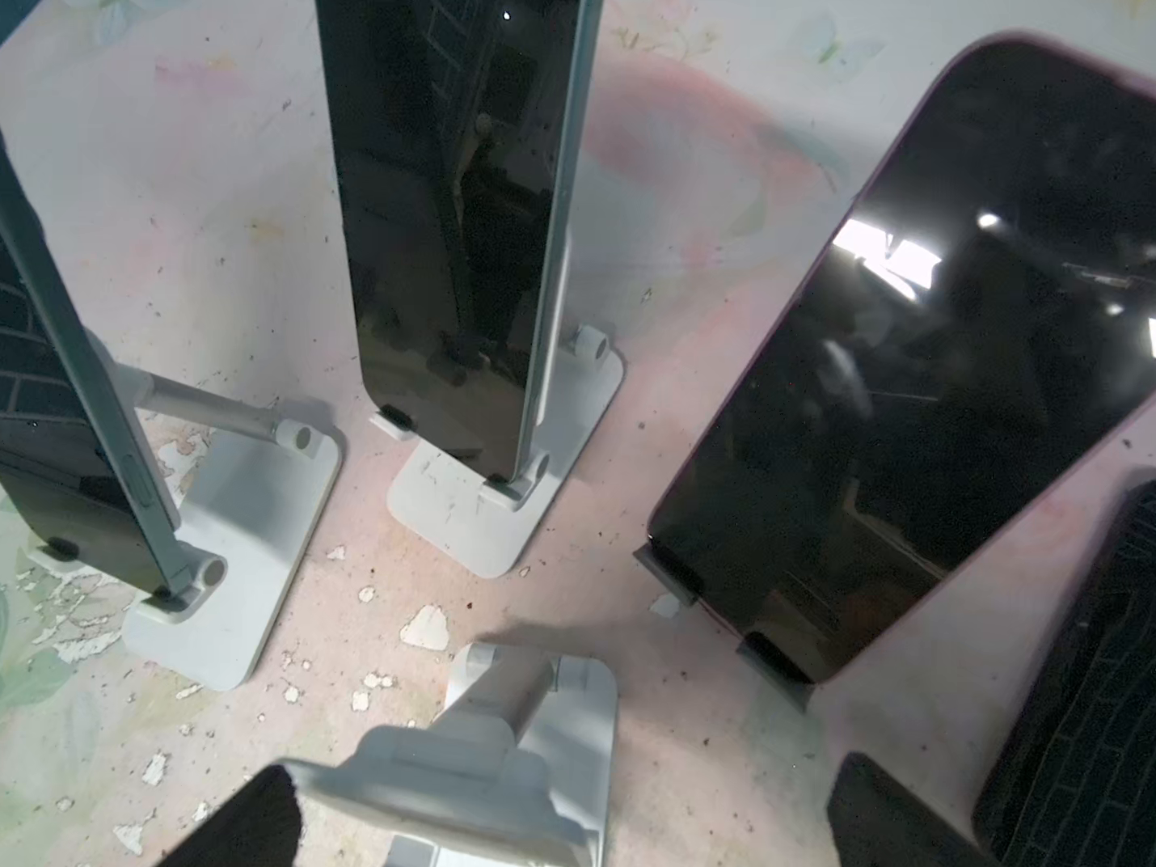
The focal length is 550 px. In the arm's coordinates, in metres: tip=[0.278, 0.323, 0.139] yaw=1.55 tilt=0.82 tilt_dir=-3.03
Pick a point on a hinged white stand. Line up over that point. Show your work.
Hinged white stand: at (487, 788)
Going straight down, the gripper lands at: (597, 728)
Gap right in the picture: about -0.018 m
Gap up in the picture: about -0.004 m
Picture right, in the arm's axes = (cos(yaw), sin(yaw)) = (cos(1.55), sin(1.55)) = (0.021, 1.000)
Picture up, in the arm's axes = (-sin(yaw), cos(yaw)) = (-1.000, 0.021)
Move = gap right * picture right + gap up * picture up = -0.018 * (0.021, 1.000) + (-0.004) * (-1.000, 0.021) = (0.004, -0.018) m
New position = tip + move = (0.278, 0.323) + (0.004, -0.018) = (0.282, 0.305) m
Length of the move = sqrt(0.004^2 + (-0.018)^2) = 0.018 m
Lined up to begin with (within 0.02 m)? 0.018 < 0.02, so yes
